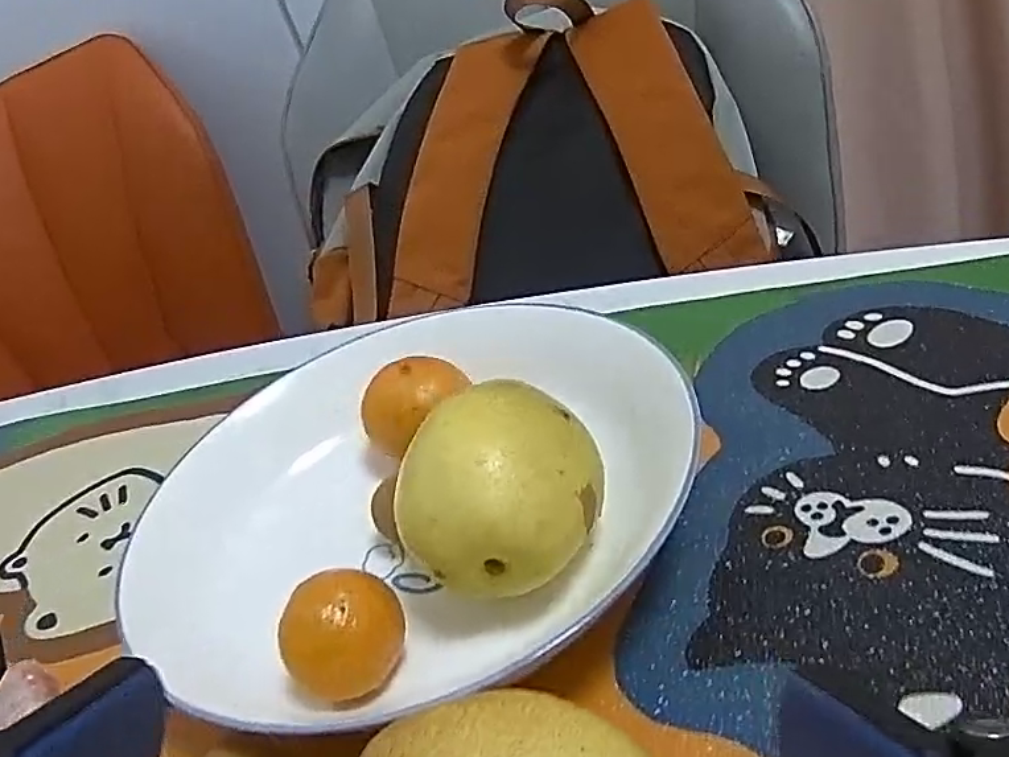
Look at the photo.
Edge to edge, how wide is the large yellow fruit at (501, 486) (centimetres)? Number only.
6.1

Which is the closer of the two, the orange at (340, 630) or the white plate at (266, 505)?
orange

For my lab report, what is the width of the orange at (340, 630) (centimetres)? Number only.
3.7

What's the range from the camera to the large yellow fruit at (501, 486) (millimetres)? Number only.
283

